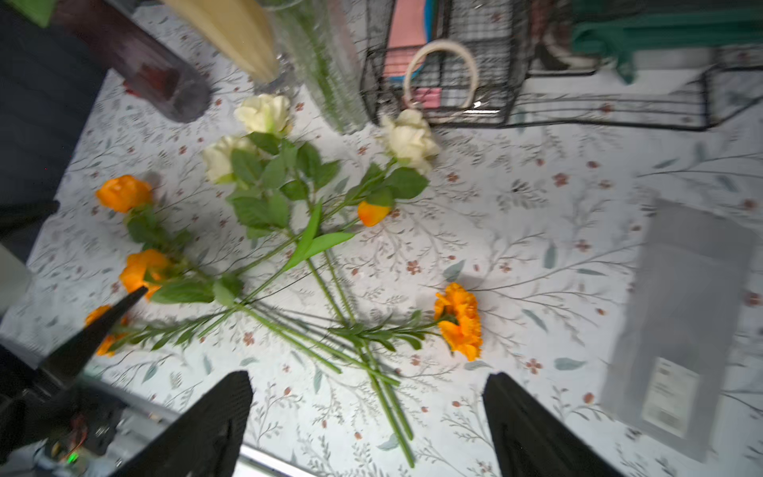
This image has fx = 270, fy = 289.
What forward advance puts the fingertips level with the orange marigold at (457, 305) (inches)? Leave out the unit.
Answer: 6.7
Should the end effector go left or right so it's aligned with the orange marigold at (457, 305)?
Answer: right
